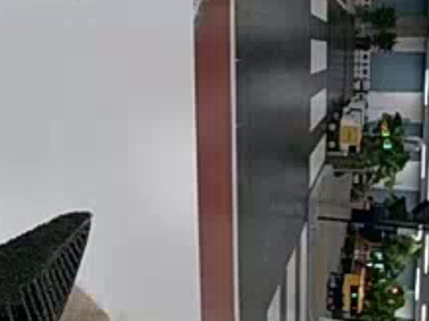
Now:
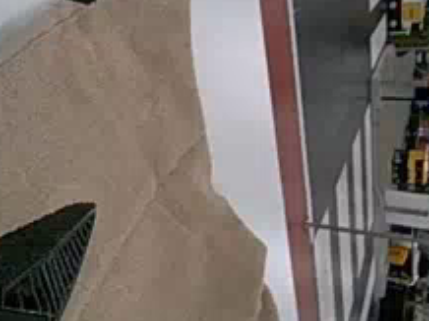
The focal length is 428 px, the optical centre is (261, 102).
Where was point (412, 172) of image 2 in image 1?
[347, 298]
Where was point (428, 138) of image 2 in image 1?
[363, 262]
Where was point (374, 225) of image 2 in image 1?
out of view
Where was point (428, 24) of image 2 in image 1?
[364, 147]
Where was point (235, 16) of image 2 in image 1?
[166, 139]
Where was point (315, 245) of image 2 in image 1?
out of view
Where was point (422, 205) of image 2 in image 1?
out of view
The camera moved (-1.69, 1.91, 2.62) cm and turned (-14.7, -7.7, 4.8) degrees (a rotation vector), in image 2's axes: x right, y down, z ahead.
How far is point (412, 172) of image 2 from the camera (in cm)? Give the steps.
Match in image 1: (347, 298)
Lens distortion: small
Without the rotation = (347, 298) rotated by (14.7, 7.7, -4.8) degrees = (411, 172)
Parallax in x = 411 - 412 = -1 px, too small to triangulate
Depth ≈ 896.6 cm
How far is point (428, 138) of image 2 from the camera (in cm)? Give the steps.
Match in image 1: (363, 262)
Lens distortion: small
Without the rotation = (363, 262) rotated by (14.7, 7.7, -4.8) degrees = (427, 138)
Parallax in x = 427 - 428 = -1 px, too small to triangulate
Depth ≈ 1108.9 cm
